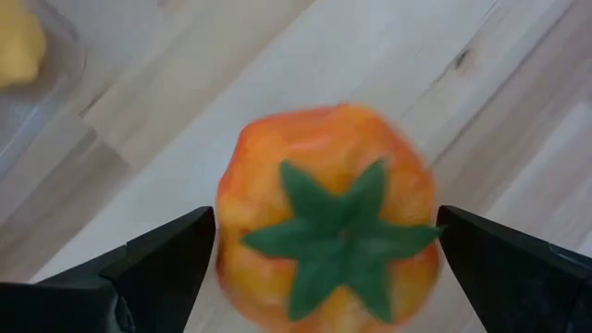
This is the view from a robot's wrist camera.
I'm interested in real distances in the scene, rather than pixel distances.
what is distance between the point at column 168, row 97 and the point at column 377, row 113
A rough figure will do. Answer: My estimate is 10 centimeters.
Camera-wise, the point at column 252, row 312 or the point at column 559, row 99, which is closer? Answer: Closer: the point at column 252, row 312
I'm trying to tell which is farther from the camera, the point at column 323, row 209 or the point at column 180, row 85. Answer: The more distant is the point at column 180, row 85.
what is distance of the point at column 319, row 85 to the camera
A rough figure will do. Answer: 14 centimeters, roughly.
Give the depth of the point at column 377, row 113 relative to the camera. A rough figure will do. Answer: It's 14 centimeters away.
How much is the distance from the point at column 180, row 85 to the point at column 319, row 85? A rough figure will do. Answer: Estimated: 6 centimeters.
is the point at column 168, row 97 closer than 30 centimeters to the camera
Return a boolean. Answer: True
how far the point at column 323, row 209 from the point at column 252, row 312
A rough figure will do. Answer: About 4 centimeters apart.
